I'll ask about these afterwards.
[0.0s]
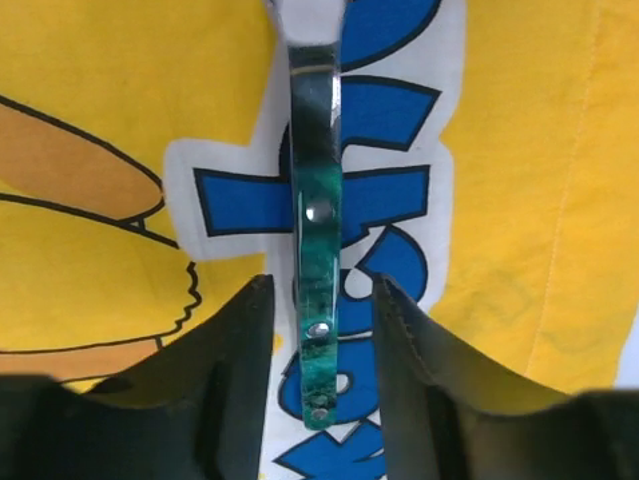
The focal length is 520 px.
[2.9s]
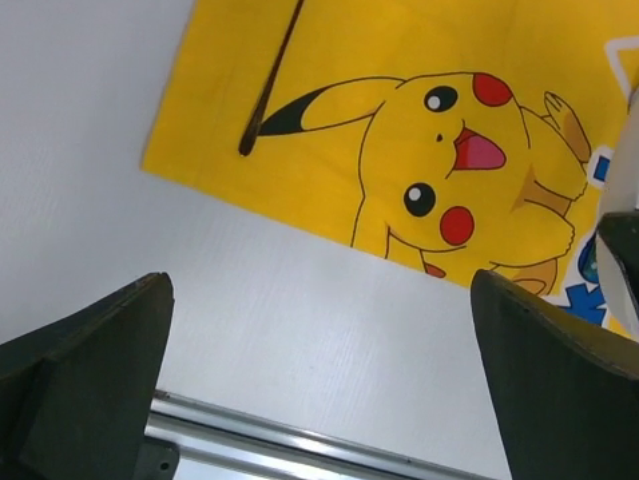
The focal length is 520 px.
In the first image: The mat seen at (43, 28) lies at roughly 4 inches from the camera.
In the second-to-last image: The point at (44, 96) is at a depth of 5 inches.
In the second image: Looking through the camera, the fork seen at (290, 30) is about 16 inches away.
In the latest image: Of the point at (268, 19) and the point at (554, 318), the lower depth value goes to the point at (554, 318).
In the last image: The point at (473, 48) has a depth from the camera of 17 inches.
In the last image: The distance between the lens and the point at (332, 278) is 17 inches.
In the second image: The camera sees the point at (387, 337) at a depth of 18 inches.
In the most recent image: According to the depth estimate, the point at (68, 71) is 15 inches from the camera.
